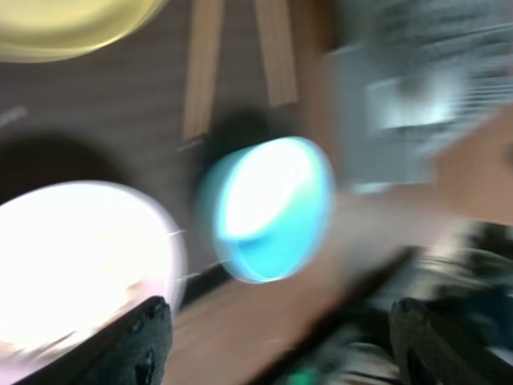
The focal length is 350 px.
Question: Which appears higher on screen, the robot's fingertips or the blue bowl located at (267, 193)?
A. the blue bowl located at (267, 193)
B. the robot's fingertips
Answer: A. the blue bowl located at (267, 193)

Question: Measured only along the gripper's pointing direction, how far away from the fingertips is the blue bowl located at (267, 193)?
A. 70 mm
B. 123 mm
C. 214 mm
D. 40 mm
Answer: C. 214 mm

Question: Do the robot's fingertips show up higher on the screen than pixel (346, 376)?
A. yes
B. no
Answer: A. yes

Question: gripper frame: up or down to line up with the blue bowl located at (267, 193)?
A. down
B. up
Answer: A. down

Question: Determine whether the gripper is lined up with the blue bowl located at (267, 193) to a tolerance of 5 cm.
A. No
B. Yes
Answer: A. No

